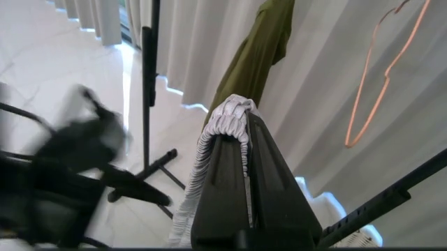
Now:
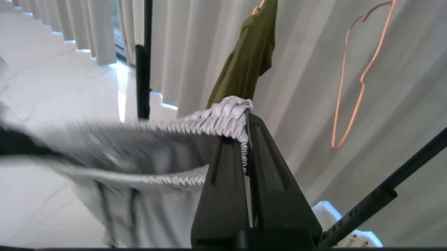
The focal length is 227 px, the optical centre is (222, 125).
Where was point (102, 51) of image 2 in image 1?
[107, 31]
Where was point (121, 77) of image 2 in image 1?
[126, 58]
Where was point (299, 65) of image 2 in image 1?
[312, 54]
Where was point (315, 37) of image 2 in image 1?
[331, 24]
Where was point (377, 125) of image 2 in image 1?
[389, 120]
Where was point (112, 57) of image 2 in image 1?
[117, 38]
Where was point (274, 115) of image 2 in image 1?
[280, 106]
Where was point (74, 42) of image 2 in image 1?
[78, 20]
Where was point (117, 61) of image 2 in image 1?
[122, 41]
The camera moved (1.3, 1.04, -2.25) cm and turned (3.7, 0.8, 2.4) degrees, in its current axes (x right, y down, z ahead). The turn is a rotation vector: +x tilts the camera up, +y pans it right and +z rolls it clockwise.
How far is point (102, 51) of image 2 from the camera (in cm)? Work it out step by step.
Match in image 1: (107, 31)
Lens distortion: small
Corrected for the turn = (107, 31) rotated by (-3.7, -0.8, -2.4) degrees = (102, 52)
Shift in y = 52 - 51 = 1 px, too small to triangulate
Depth ~ 180.3 cm
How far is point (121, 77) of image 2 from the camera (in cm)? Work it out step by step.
Match in image 1: (126, 58)
Lens distortion: small
Corrected for the turn = (126, 58) rotated by (-3.7, -0.8, -2.4) degrees = (121, 77)
Shift in x = 121 - 121 = 0 px, too small to triangulate
Depth ~ 180.1 cm
